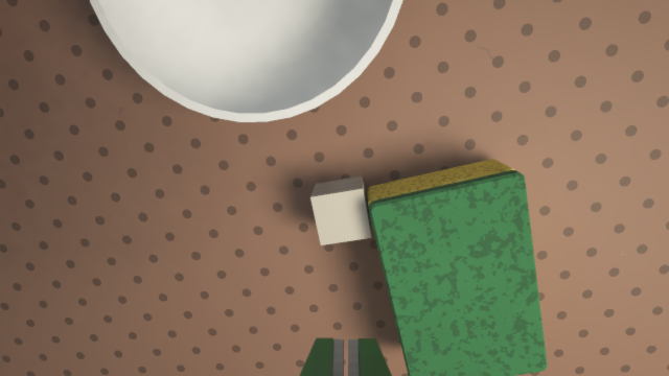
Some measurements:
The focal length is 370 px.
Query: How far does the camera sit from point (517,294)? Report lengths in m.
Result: Approximately 0.147 m
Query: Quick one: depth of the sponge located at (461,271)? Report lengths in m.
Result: Approximately 0.145 m
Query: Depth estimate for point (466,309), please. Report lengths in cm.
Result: Approximately 15.0 cm
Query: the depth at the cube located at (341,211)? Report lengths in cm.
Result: Approximately 14.9 cm
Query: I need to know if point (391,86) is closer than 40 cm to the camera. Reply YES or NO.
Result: YES
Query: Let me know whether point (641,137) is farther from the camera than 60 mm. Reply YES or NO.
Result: YES
